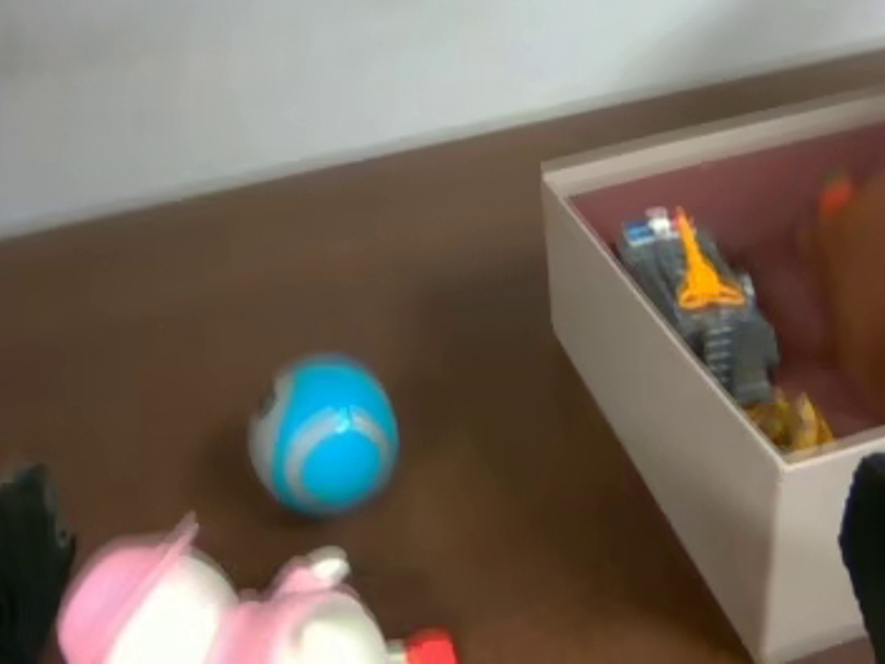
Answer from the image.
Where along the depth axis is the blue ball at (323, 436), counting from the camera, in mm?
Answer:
305
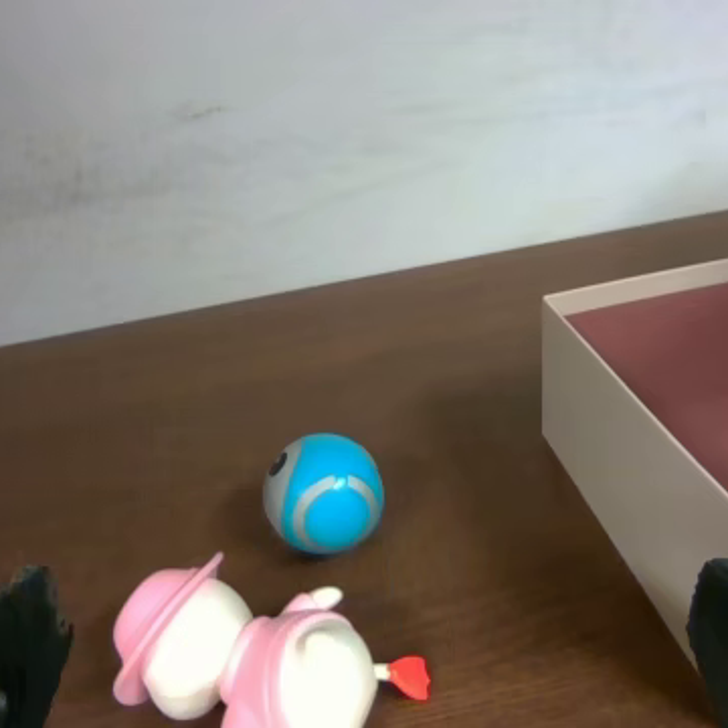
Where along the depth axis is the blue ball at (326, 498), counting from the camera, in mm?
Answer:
302
